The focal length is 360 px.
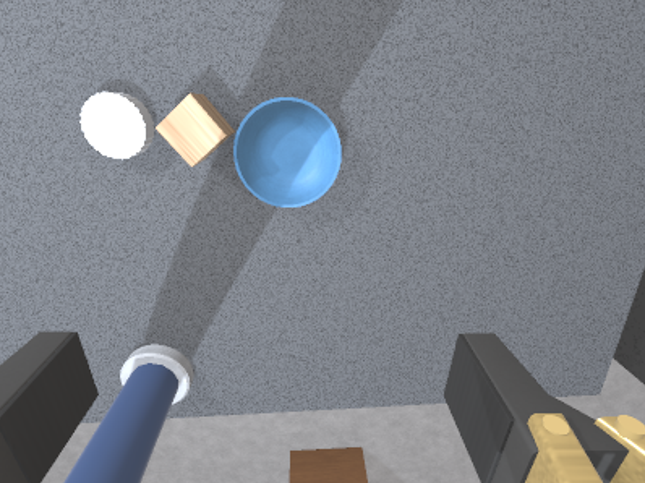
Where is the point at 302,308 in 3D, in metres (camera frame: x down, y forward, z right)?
(0.085, 0.446, -0.026)

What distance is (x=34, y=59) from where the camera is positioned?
331mm

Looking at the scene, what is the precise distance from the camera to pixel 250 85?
1.148 feet

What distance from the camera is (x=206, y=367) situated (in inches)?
18.60

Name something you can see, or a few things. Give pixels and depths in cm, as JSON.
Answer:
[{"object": "block", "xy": [195, 128], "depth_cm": 31.9}, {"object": "bowl", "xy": [287, 153], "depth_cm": 37.1}, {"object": "cap", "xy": [117, 125], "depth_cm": 33.6}]

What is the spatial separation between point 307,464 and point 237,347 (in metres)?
1.603

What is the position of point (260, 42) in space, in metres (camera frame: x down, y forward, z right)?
(-0.184, 0.338, -0.059)

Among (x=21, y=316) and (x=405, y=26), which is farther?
(x=21, y=316)

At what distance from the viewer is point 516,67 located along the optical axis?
35.8 centimetres

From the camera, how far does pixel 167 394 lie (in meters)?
0.421

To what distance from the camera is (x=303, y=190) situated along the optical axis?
376 millimetres

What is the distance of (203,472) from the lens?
1848mm

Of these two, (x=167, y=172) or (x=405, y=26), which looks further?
(x=167, y=172)

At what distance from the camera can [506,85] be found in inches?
14.30

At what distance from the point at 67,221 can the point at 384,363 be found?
42.6 cm

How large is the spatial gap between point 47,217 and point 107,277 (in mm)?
90

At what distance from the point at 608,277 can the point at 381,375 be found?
306mm
